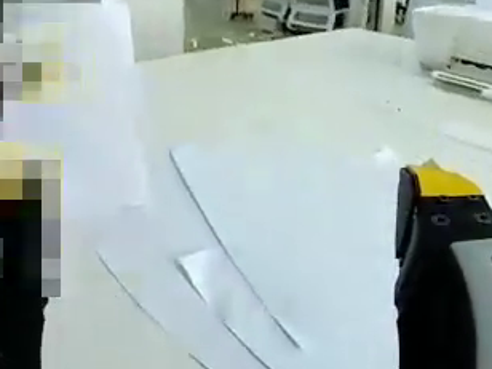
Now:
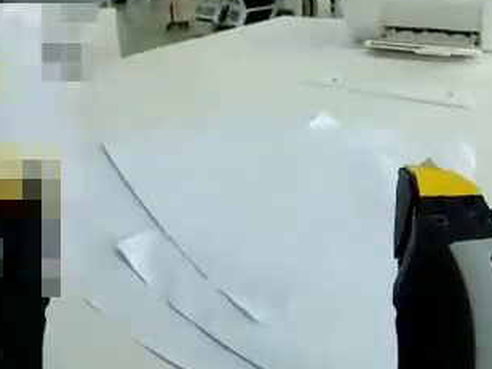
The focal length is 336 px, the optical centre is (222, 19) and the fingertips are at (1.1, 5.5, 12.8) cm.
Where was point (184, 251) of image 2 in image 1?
[243, 273]
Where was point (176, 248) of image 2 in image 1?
[236, 269]
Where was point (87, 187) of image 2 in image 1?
[151, 194]
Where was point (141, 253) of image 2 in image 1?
[201, 270]
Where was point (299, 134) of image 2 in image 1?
[361, 166]
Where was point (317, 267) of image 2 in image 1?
[361, 303]
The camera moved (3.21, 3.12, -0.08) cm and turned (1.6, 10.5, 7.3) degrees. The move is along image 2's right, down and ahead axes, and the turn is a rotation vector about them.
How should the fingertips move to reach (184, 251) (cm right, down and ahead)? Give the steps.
Same point in image 1: (243, 273)
Lens distortion: too large to triangulate
Estimated depth: about 20.0 cm
Right of the camera: about -2.7 cm
Down from the camera: about 16.8 cm
From the fingertips = (right, down, depth) - fingertips = (-2.7, 16.8, 20.0) - (1.1, 5.5, 12.8) = (-3.8, 11.3, 7.2) cm
Between the fingers? no
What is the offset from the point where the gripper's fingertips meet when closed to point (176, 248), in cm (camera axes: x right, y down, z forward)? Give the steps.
Same point in image 1: (236, 269)
Lens distortion: too large to triangulate
Estimated depth: about 20.3 cm
Right of the camera: about -3.3 cm
Down from the camera: about 16.8 cm
From the fingertips = (right, down, depth) - fingertips = (-3.3, 16.8, 20.3) - (1.1, 5.5, 12.8) = (-4.4, 11.3, 7.5) cm
Between the fingers? no
